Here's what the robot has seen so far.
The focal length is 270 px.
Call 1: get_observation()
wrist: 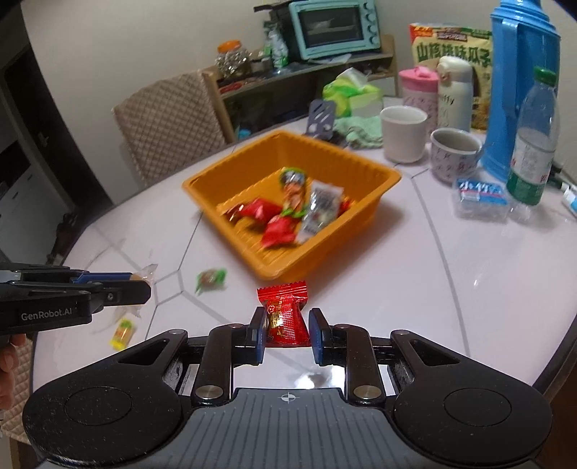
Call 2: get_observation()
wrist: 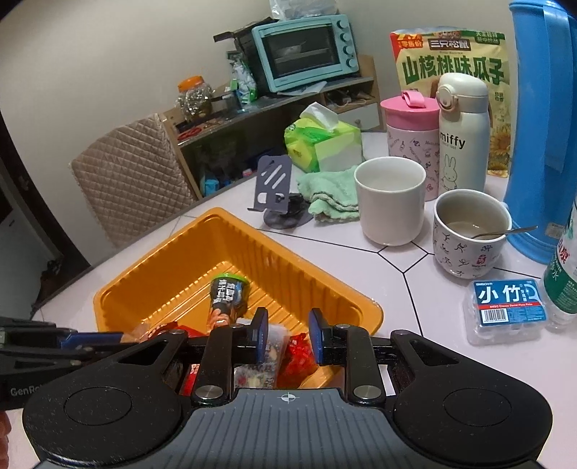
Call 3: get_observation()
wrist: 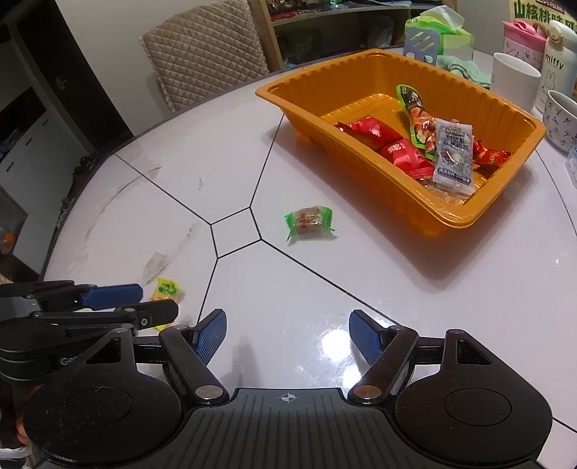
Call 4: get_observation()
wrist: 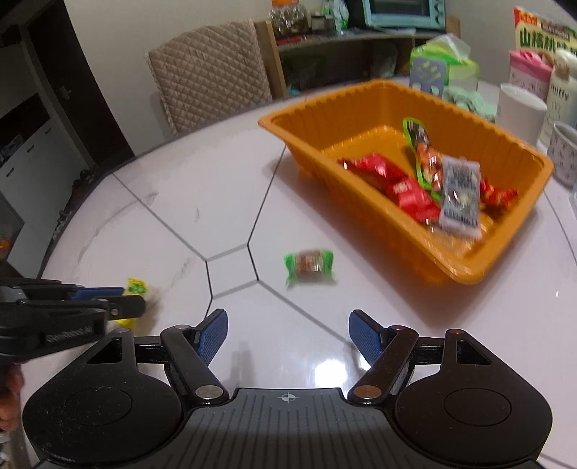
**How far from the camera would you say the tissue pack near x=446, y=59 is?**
35.6 cm

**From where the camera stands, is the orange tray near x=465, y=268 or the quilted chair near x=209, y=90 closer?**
the orange tray

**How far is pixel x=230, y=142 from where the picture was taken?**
40.9 cm

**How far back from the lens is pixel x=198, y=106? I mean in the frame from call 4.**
92.3 cm

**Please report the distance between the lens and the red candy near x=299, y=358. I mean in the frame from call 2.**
22.0 cm

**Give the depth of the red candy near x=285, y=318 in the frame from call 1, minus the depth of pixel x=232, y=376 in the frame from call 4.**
-4.6 cm

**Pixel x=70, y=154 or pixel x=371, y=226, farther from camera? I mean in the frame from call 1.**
pixel x=70, y=154

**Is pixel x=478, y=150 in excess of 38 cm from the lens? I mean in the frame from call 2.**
no

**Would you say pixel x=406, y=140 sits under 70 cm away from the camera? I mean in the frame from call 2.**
yes

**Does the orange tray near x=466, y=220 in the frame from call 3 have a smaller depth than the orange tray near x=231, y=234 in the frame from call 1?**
yes

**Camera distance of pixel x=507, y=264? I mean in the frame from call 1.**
25.9 cm

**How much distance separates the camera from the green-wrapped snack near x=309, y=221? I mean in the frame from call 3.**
22.3 cm

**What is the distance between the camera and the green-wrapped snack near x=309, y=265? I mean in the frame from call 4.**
21.3 cm

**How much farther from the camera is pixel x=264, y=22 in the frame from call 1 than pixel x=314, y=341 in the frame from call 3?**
75.8 cm

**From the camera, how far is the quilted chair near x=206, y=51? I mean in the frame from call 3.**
79.4 cm

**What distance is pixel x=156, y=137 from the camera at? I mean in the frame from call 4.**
118.8 cm

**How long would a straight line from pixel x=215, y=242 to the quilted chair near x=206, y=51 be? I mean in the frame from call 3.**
95.4 cm

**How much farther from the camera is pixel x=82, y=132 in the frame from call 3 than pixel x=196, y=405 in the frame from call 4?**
207.4 cm

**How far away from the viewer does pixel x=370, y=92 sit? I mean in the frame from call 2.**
104.2 cm

